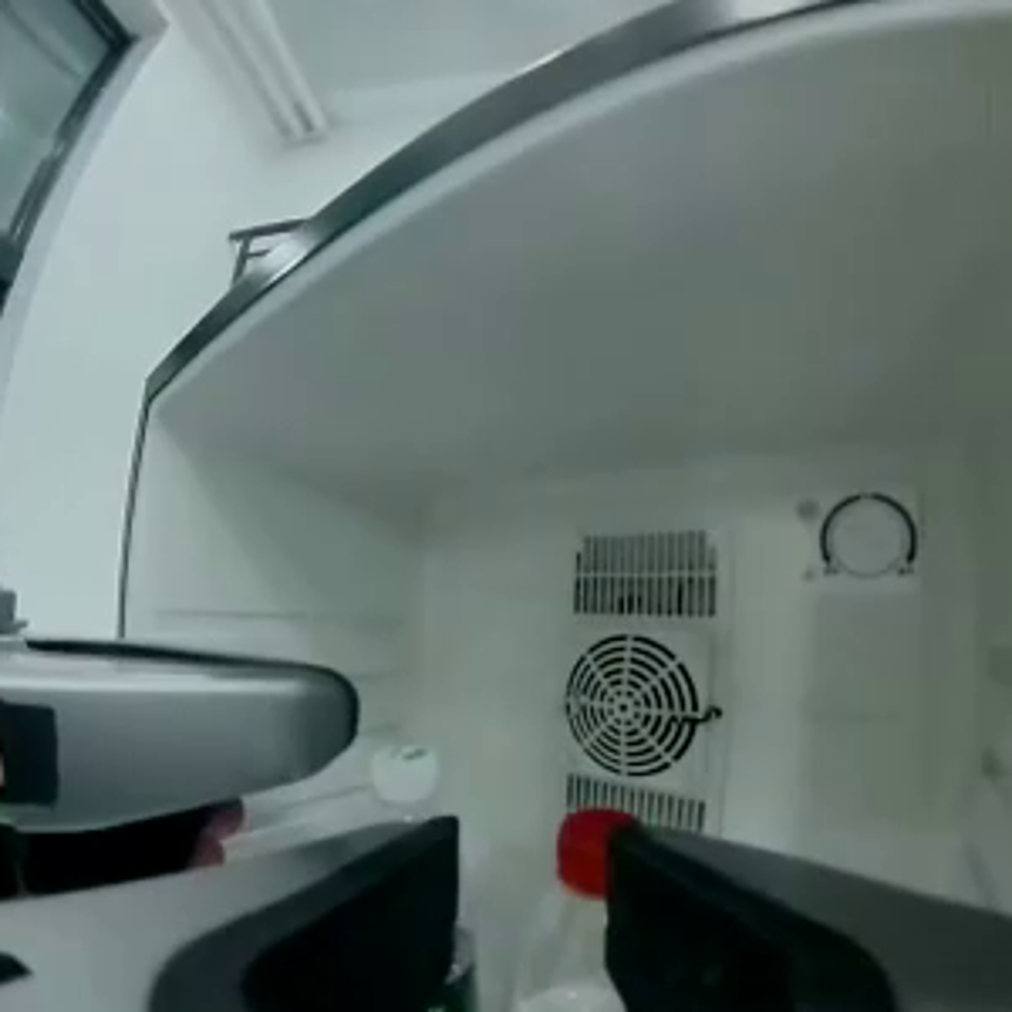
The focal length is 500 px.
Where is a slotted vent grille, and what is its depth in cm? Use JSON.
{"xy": [662, 571], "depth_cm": 28.3}
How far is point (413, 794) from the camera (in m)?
0.23
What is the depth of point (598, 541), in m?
0.31
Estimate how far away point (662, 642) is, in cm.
27.0
